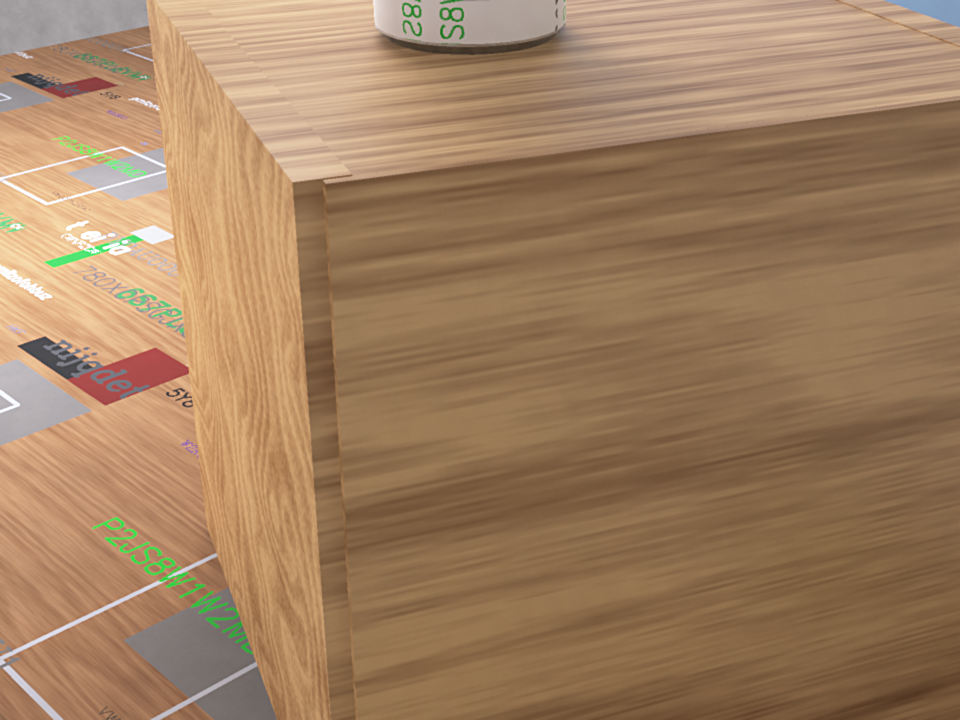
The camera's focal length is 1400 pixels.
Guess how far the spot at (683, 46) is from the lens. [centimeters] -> 52.5
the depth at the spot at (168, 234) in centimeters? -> 112.0
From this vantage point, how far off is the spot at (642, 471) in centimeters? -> 48.3
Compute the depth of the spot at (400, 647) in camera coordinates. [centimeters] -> 47.8
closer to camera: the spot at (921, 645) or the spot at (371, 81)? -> spot at (371, 81)
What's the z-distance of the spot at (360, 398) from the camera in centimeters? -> 43.0
